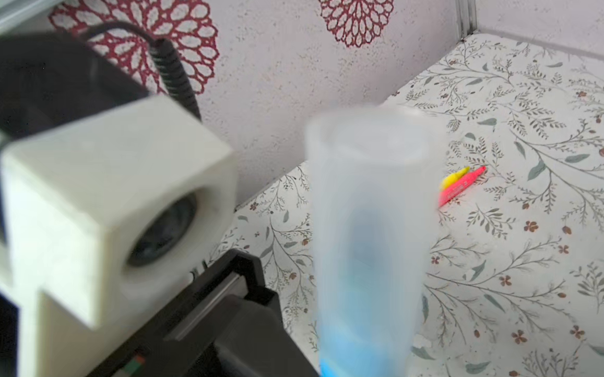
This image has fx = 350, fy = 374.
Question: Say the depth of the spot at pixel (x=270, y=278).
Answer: I'd estimate 52.9 centimetres.

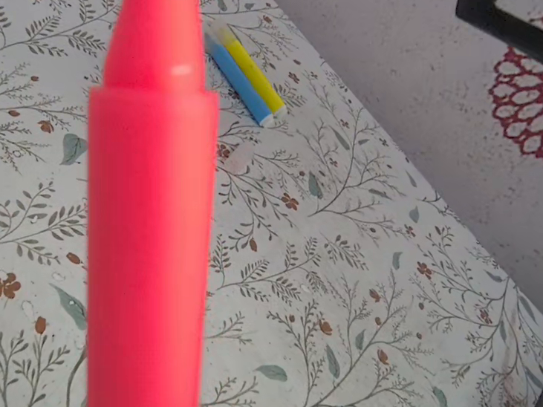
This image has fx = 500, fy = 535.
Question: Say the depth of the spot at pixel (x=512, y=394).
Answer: I'd estimate 51.9 centimetres.

